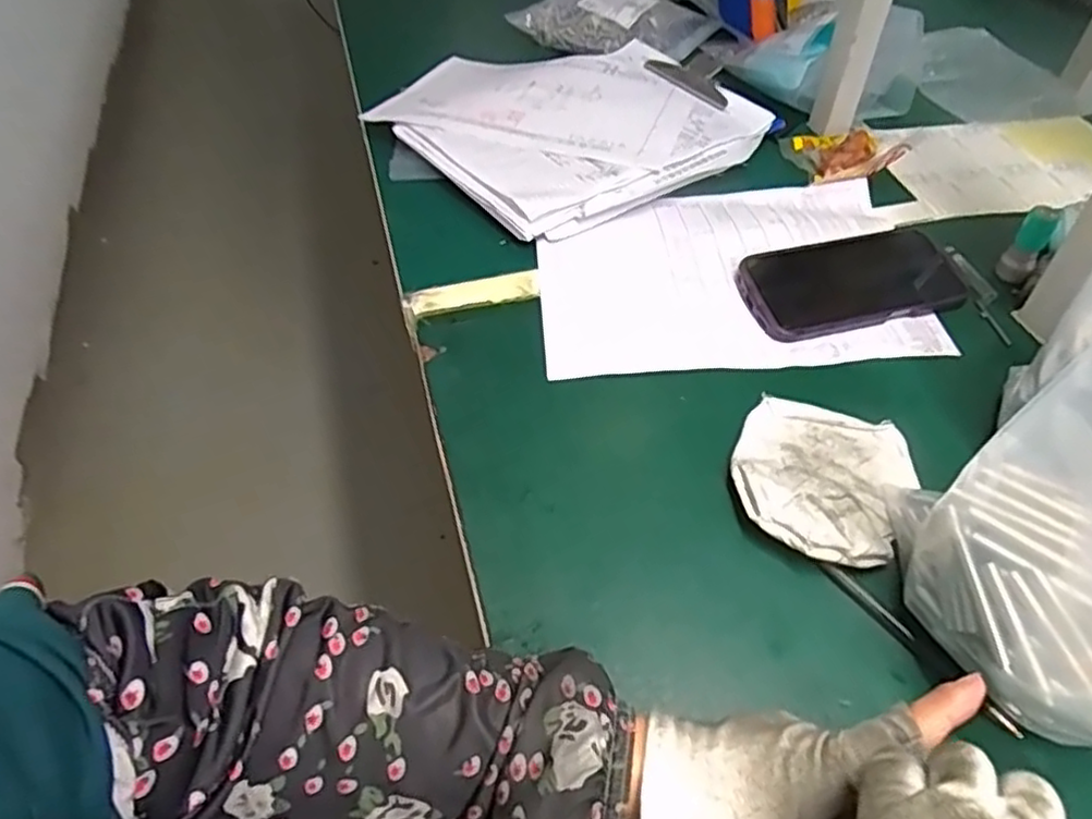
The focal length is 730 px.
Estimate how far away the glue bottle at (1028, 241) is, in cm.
55.5
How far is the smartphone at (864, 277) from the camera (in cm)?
54.5
